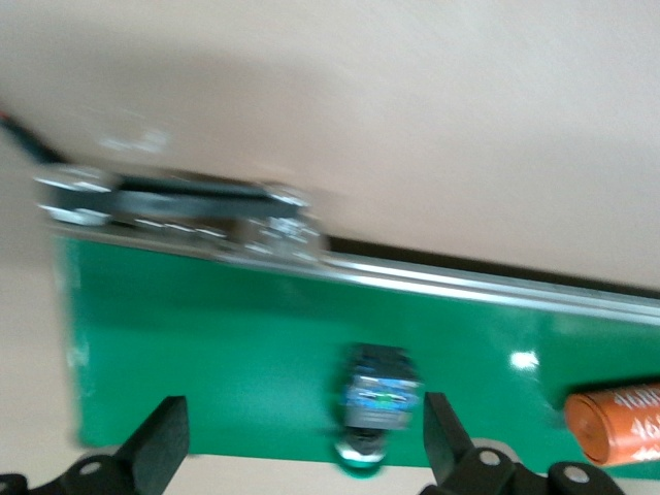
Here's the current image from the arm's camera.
### What left-right shift would put the TCP in line with the smooth orange cylinder? Measure in cm.
Around 19.1cm right.

### Going 5cm along the direction the fingers point: short of the smooth orange cylinder still?
yes

